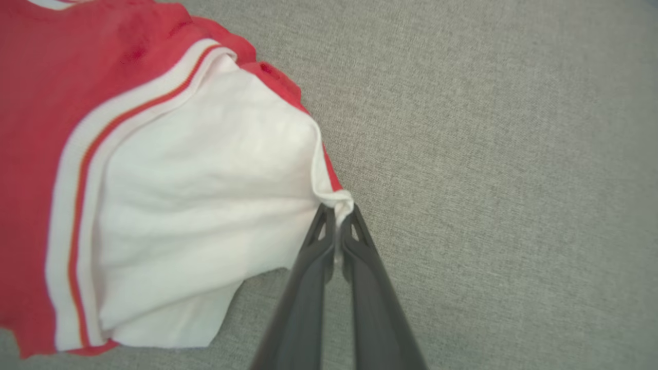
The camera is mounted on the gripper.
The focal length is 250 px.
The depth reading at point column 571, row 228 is 0.14m.
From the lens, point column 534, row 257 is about 0.14m away.
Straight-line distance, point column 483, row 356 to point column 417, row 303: 0.05m.
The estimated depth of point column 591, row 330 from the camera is 0.14m.
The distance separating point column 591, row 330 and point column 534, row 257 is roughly 0.06m.
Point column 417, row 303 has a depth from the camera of 0.13m.
